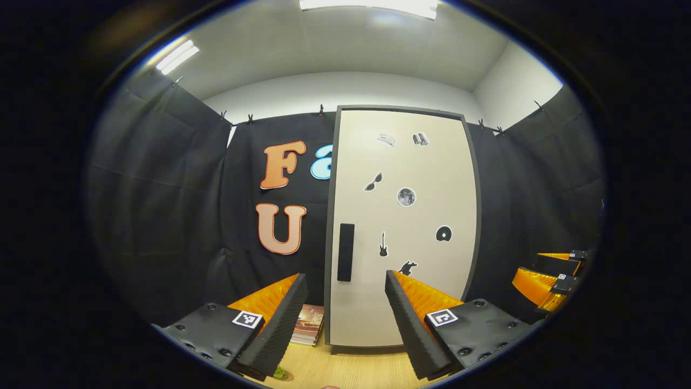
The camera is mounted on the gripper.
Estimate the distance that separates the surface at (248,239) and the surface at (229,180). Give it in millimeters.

414 mm

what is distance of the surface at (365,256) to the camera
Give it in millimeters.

353 mm

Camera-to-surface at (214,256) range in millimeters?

700 mm

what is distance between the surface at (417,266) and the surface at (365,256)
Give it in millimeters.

119 mm

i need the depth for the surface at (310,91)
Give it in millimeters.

1369 mm

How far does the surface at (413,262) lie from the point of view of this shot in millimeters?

330 mm

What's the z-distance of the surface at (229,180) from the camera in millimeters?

855 mm

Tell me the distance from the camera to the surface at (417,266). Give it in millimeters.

326 mm

